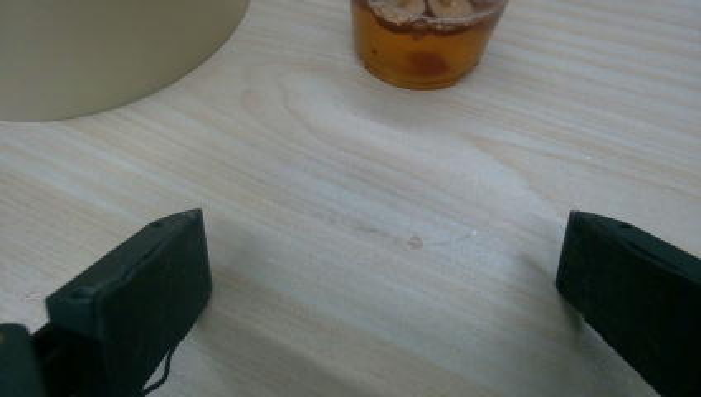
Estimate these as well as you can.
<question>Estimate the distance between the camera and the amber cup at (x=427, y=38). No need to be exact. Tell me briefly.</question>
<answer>Depth: 0.11 metres.</answer>
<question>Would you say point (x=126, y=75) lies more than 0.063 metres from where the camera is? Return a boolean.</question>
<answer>true</answer>
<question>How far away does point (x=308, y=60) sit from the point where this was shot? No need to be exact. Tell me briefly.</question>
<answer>0.13 metres from the camera.</answer>
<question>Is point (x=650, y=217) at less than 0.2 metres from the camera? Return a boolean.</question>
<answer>true</answer>
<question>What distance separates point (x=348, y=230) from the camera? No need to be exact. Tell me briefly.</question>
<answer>About 0.10 metres.</answer>
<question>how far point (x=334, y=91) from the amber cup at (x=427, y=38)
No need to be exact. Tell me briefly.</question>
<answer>Straight line: 0.04 metres.</answer>
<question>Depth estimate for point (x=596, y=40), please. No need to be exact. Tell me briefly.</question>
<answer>Point (x=596, y=40) sits about 0.14 metres away.</answer>
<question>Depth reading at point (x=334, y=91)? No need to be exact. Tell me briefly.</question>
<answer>It's about 0.13 metres away.</answer>
